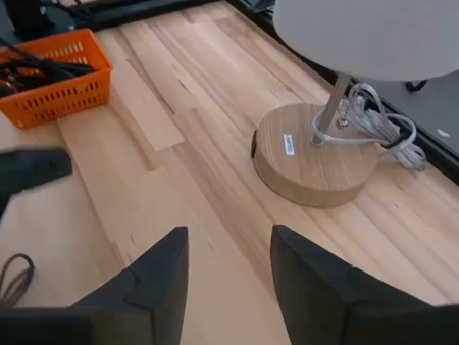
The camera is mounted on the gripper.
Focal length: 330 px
Does reaching the white lamp near column 384, row 38 mean moving the hand left or right?
right

how far from the orange basket near column 33, row 107 are the gripper tips right now
Answer in centimeters.
38.6 cm

How far in front of the tool tip does the white lamp near column 384, row 38 sit along the tool axis, ignoring sideways offset in centimeters?
12.8 cm

Tell me whether the white lamp near column 384, row 38 is above or below the gripper axis in the wrist view, and how far. Answer in centimeters.
up by 6.8 cm

